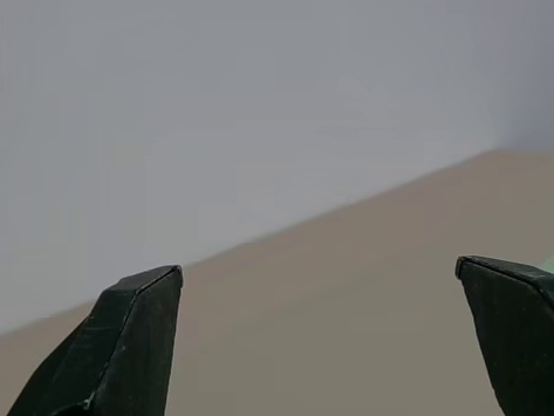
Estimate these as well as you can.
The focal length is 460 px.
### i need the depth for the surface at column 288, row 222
69.3 centimetres

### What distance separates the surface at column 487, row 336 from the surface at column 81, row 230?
55.4 centimetres

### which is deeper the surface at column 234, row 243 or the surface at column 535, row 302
The surface at column 234, row 243

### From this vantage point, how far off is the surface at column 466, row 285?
10.3 centimetres

